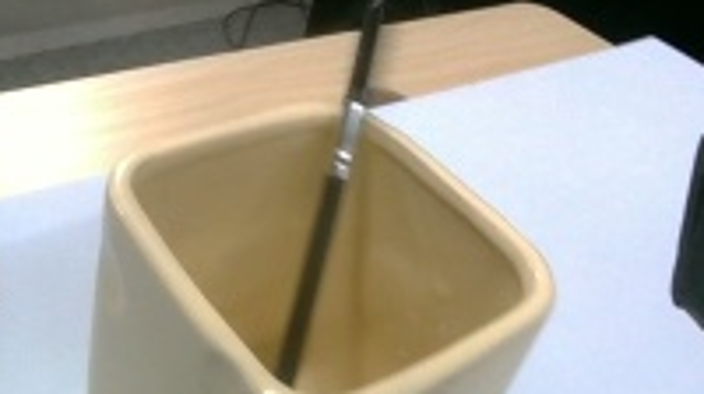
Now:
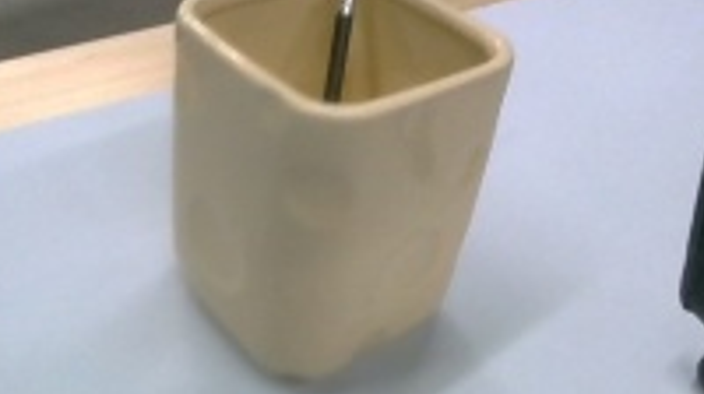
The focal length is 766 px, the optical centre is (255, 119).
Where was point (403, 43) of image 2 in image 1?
[402, 214]
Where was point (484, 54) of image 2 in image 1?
[515, 280]
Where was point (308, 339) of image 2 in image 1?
out of view
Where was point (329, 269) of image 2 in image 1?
out of view
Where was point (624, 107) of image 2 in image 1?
[625, 232]
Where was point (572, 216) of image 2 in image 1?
[569, 388]
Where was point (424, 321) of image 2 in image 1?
out of view
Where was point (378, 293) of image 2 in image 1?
out of view
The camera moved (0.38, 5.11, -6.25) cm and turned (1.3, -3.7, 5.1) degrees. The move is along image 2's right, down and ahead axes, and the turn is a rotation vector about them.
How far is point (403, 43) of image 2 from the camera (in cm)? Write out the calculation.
In image 1: (402, 214)
Lens distortion: small
Corrected for the turn = (402, 214) rotated by (-1.3, 3.7, -5.1) degrees = (463, 217)
Disparity in y = 217 - 43 = 174 px
Pixels from centre = 217 - 119 = 98 px
Depth = (focal length * move down - pixels from centre * move ahead) / disparity = (766 * 5.11 - 98 * (-6.25)) / 174 = (3914.26 - (-612.5)) / 174 = 4526.76 / 174 = 26.0 cm
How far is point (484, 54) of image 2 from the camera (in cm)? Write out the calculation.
In image 1: (515, 280)
Lens distortion: small
Corrected for the turn = (515, 280) rotated by (-1.3, 3.7, -5.1) degrees = (587, 276)
Disparity in y = 276 - 54 = 222 px
Pixels from centre = 276 - 119 = 157 px
Depth = (focal length * move down - pixels from centre * move ahead) / disparity = (766 * 5.11 - 157 * (-6.25)) / 222 = (3914.26 - (-981.25)) / 222 = 4895.51 / 222 = 22.1 cm
